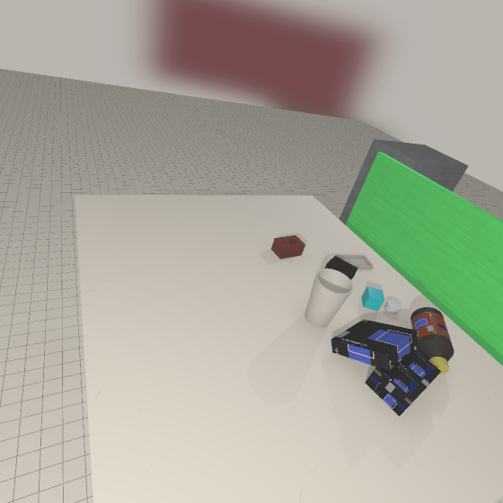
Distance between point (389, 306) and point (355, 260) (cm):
17.7
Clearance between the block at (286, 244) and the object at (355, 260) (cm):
9.3
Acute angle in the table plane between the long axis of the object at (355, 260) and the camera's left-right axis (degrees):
14
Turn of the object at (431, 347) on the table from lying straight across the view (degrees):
74
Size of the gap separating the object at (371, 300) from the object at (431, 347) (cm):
5.9
